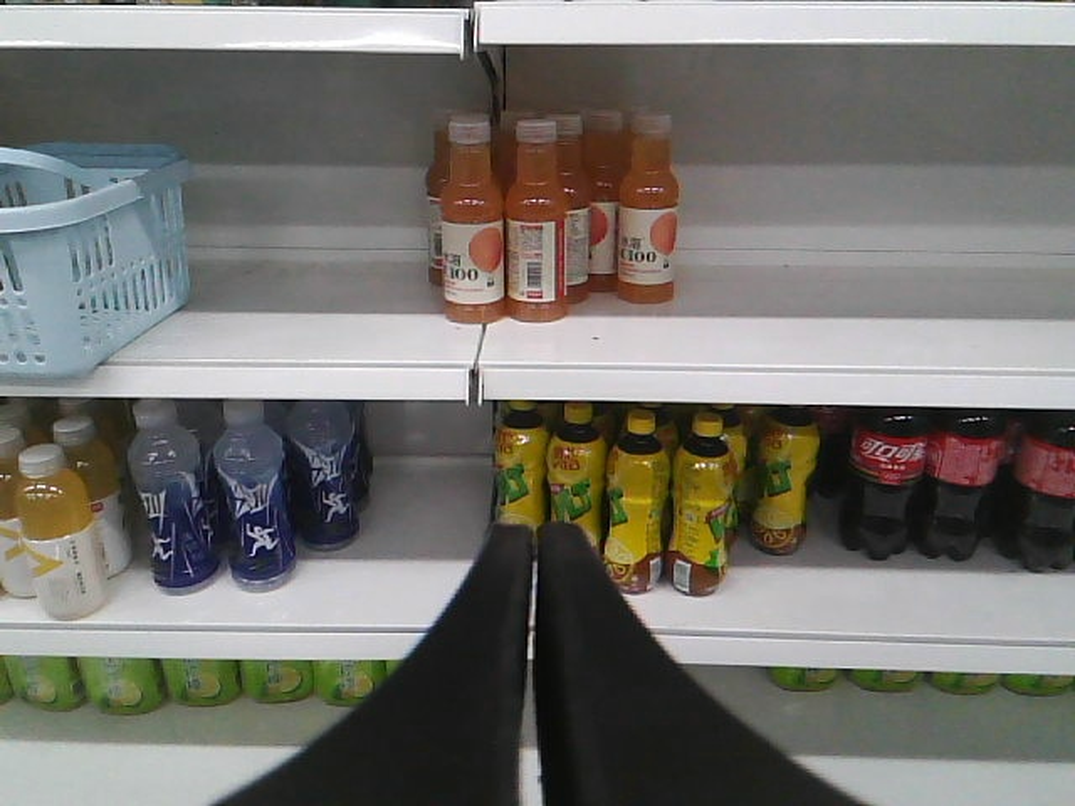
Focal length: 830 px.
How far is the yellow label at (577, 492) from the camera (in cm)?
91.0
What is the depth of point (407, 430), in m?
1.182
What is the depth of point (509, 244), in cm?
83.4
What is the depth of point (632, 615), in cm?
8.9
